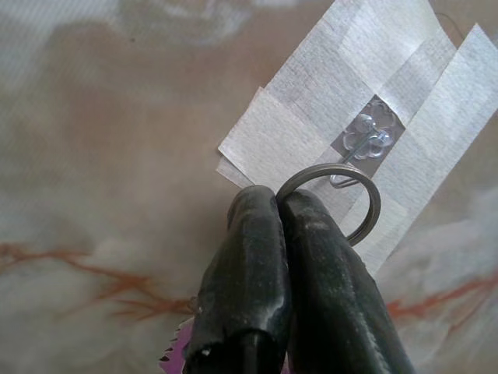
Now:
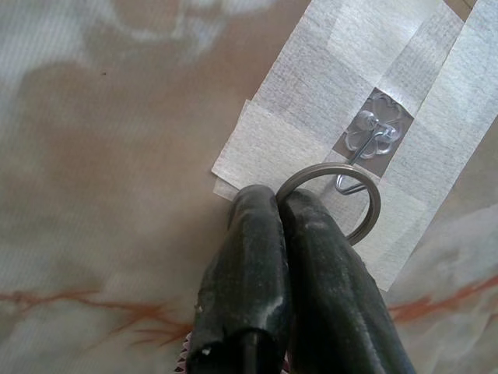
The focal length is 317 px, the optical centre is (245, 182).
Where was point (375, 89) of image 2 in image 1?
[375, 96]
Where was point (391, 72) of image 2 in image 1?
[390, 83]
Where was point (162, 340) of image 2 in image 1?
[142, 314]
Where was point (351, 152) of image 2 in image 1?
[347, 151]
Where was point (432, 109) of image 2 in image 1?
[421, 122]
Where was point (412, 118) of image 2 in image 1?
[404, 128]
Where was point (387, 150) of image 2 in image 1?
[379, 154]
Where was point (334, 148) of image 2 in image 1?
[332, 145]
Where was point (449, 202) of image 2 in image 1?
[427, 212]
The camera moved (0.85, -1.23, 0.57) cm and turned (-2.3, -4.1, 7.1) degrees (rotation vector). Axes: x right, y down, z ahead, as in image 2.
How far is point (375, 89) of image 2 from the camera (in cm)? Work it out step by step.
Same point in image 1: (375, 96)
Lens distortion: small
Without the rotation = (375, 96) rotated by (2.3, 4.1, -7.1) degrees = (391, 62)
Shift in y = 62 − 89 = -27 px
Pixels from centre = 62 − 182 = -120 px
Depth = (focal length × move down − pixels from centre × move ahead) ÷ shift = (317 × (-1.23) − (-120) × 0.57) ÷ (-27) = (-389.91 − (-68.4)) ÷ (-27) = -321.51 ÷ (-27) = 11.9 cm
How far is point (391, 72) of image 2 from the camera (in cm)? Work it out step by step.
Same point in image 1: (390, 83)
Lens distortion: small
Without the rotation = (390, 83) rotated by (2.3, 4.1, -7.1) degrees = (406, 45)
Shift in y = 45 − 72 = -27 px
Pixels from centre = 45 − 182 = -137 px
Depth = (focal length × move down − pixels from centre × move ahead) ÷ shift = (317 × (-1.23) − (-137) × 0.57) ÷ (-27) = (-389.91 − (-78.09)) ÷ (-27) = -311.82 ÷ (-27) = 11.5 cm
